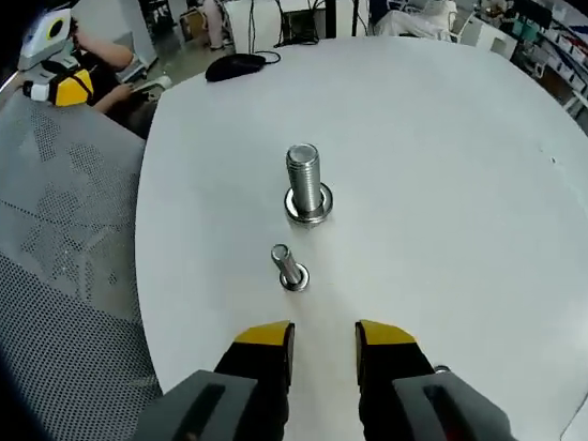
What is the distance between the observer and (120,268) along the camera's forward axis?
19.5 cm

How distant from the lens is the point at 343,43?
379mm

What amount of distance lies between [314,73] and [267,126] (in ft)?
0.498

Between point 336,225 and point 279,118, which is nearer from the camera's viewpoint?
point 336,225

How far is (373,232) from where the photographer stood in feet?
0.553

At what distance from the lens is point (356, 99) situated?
0.257 meters

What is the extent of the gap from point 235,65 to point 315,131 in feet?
0.754

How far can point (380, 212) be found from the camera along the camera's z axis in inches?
6.93

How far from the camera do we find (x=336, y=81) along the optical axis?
0.932 feet

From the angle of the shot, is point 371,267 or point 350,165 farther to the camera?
point 350,165

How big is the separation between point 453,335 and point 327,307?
100 millimetres

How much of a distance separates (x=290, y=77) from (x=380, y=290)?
1.063 ft

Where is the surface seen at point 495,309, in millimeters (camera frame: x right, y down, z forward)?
(163, 74, 119)

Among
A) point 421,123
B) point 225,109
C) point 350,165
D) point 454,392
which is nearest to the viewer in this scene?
point 454,392

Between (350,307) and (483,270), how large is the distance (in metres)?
0.121

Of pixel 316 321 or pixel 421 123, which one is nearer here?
pixel 316 321

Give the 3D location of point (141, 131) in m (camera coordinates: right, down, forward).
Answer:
(-0.583, -0.337, 0.668)

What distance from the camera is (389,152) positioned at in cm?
20.6

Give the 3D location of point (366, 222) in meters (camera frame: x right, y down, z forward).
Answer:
(0.058, 0.001, 0.173)

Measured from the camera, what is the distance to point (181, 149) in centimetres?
25.5

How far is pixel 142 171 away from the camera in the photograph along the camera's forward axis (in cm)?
25.2

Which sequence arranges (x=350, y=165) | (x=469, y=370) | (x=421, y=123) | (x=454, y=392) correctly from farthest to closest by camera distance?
(x=421, y=123) → (x=350, y=165) → (x=469, y=370) → (x=454, y=392)

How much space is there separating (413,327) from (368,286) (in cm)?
4.6
